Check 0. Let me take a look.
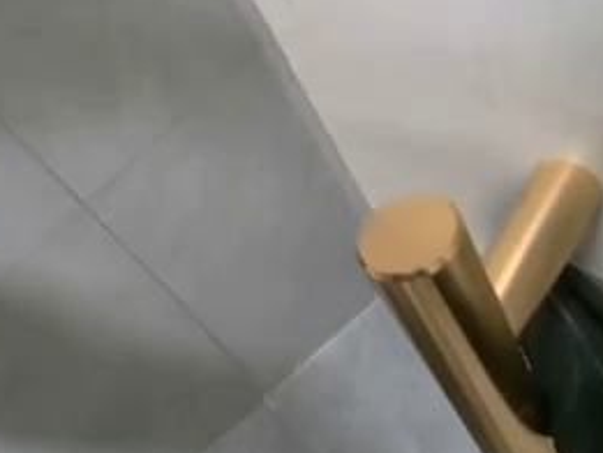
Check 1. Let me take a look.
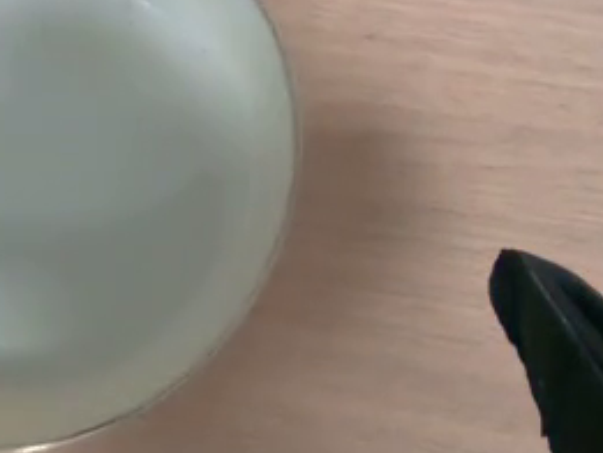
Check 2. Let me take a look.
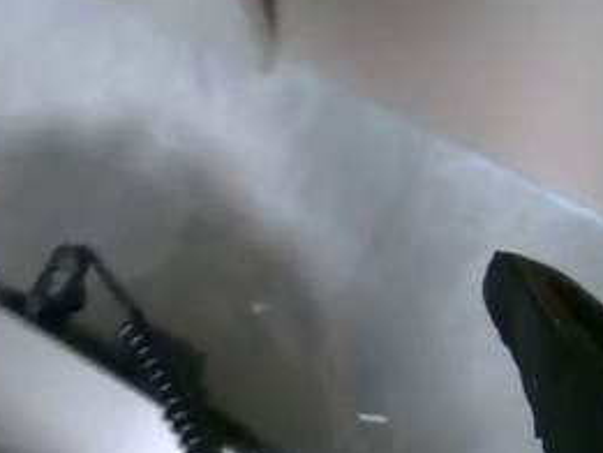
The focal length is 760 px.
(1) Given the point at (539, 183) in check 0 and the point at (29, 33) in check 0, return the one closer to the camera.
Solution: point at (539, 183) in check 0
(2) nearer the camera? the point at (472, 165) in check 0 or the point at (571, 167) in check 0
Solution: point at (571, 167) in check 0
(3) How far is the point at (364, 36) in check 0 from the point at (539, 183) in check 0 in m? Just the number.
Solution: 0.121
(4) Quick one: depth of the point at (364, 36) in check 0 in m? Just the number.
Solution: 0.385
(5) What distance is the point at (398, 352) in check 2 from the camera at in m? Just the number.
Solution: 0.645
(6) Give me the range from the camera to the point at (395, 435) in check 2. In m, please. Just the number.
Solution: 0.642
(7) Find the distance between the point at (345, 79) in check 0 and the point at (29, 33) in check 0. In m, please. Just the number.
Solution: 0.402
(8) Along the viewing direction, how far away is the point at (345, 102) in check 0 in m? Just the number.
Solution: 0.458
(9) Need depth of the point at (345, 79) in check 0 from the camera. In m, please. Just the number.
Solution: 0.436
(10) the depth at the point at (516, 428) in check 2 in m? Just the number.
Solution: 0.638
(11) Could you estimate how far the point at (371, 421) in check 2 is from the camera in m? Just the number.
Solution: 0.643
